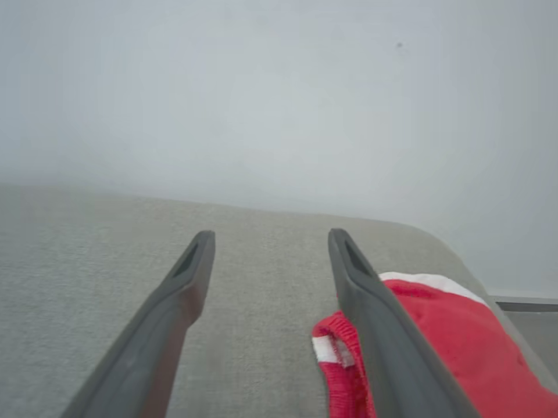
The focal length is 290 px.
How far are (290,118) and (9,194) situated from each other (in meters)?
0.371

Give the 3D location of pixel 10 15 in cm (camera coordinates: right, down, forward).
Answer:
(-34.4, -24.9, 35.7)

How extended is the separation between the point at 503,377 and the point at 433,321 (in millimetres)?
48

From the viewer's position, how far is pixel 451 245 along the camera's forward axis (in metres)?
0.585

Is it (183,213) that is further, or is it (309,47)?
(309,47)

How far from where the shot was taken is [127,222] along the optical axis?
0.296 m

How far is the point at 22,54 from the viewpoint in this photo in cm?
38.1

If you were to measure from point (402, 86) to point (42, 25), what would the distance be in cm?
49.6

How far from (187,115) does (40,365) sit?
36.0cm

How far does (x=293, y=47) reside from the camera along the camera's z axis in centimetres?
39.7

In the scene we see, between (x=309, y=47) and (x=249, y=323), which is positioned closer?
(x=249, y=323)

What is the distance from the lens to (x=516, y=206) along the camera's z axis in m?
0.543

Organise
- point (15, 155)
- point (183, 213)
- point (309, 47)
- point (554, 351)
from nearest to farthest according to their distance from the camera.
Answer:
point (183, 213) → point (309, 47) → point (15, 155) → point (554, 351)

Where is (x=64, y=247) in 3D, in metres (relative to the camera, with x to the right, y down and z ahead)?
(-0.193, 0.035, 0.249)

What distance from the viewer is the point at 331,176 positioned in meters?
0.493

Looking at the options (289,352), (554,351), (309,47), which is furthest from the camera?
(554,351)

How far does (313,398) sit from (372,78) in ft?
1.364

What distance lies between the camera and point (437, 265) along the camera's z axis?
0.322 m

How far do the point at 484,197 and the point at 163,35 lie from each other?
23.55 inches

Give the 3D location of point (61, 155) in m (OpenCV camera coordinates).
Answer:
(-0.348, -0.085, 0.451)

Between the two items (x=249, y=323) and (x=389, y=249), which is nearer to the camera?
(x=249, y=323)

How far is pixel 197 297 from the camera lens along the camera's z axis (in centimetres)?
8.4

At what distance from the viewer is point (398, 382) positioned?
58mm
